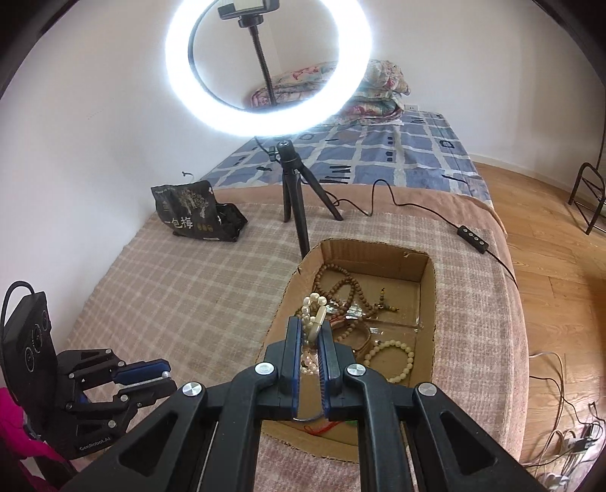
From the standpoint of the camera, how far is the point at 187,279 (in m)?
0.43

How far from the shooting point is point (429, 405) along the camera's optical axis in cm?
5.6

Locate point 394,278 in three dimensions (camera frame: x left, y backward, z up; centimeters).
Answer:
(-13.3, -33.1, -2.3)

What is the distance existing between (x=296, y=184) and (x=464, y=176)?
52.1 cm

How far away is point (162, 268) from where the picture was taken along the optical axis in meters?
0.47

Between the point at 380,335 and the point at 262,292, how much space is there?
0.642ft

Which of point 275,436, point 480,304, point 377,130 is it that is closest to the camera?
point 275,436

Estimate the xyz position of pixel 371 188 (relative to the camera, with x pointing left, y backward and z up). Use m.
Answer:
(-0.155, -0.511, 0.175)

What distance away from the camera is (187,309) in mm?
374

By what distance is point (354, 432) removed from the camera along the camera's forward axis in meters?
0.20

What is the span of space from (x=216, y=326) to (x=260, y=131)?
0.977ft

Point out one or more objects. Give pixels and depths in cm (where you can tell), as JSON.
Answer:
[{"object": "white pearl necklace", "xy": [313, 307]}, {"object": "box", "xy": [428, 303], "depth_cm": 25.6}, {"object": "wooden floor", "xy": [561, 242]}]

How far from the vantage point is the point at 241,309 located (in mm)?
356

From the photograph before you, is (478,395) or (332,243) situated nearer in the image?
(478,395)

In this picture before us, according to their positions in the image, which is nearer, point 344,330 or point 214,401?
point 214,401

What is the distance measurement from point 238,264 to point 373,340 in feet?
0.91

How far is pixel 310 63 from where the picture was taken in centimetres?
106.3

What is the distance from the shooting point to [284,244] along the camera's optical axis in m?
0.44
